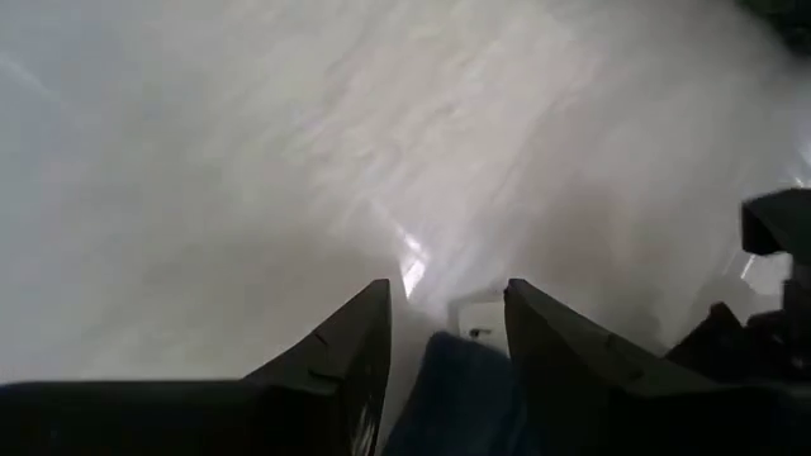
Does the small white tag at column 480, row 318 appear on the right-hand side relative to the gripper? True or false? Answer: true
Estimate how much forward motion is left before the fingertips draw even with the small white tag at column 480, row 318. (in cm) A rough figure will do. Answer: 6 cm from the fingertips.
